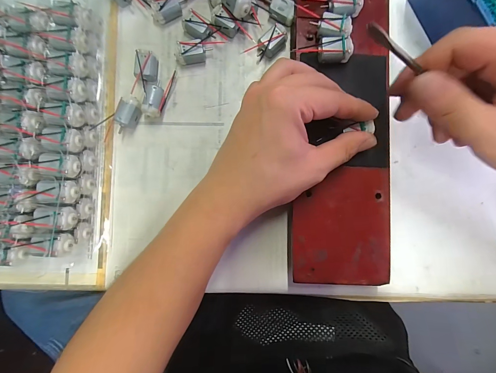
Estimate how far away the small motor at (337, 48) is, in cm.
21.6
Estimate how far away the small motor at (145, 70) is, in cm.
24.0
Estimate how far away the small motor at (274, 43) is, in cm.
24.2
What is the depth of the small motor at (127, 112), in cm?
23.6
